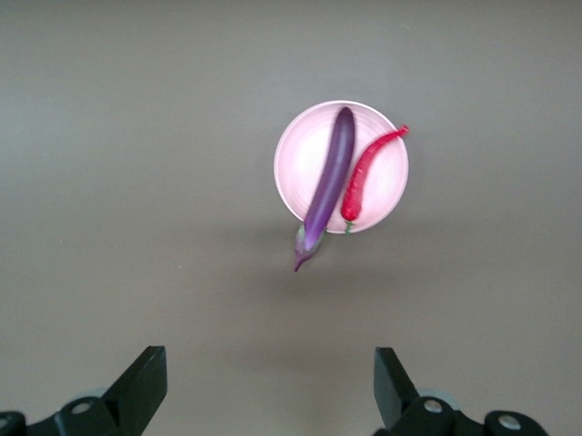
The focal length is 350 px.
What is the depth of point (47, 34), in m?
0.551
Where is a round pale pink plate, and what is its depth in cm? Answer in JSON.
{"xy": [304, 143], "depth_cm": 54.1}
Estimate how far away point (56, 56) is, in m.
0.556
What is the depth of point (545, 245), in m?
0.542
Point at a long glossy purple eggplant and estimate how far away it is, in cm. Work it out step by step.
Pixel: (334, 176)
Endpoints: (303, 262), (352, 114)
Span in pixels = √((352 - 303)² + (262 - 114)²) = 156 px
Real span ≈ 23.8 cm
Depth = focal length × real span / span in pixels = 350 × 23.8 / 156 = 53.4 cm
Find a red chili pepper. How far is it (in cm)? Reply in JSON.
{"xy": [355, 193], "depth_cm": 53.1}
